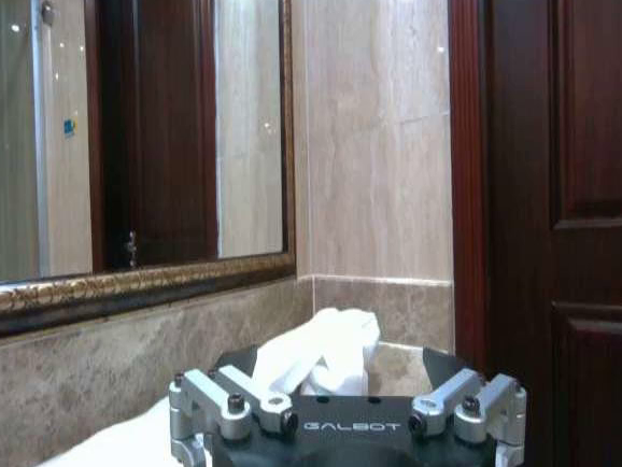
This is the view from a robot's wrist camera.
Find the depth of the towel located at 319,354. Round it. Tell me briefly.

Seen from the camera, the towel located at 319,354 lies at a depth of 0.60 m.

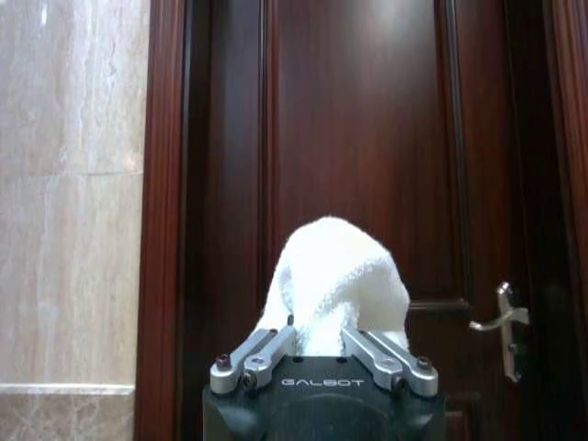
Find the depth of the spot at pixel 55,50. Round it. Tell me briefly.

Seen from the camera, the spot at pixel 55,50 lies at a depth of 0.63 m.

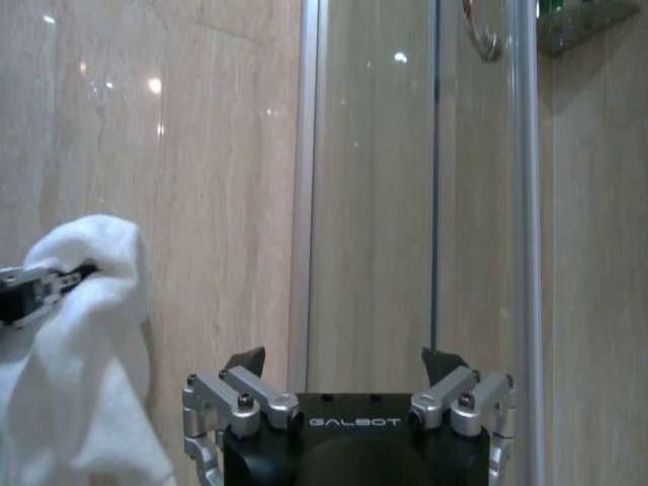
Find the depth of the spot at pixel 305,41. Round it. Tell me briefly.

Seen from the camera, the spot at pixel 305,41 lies at a depth of 0.72 m.

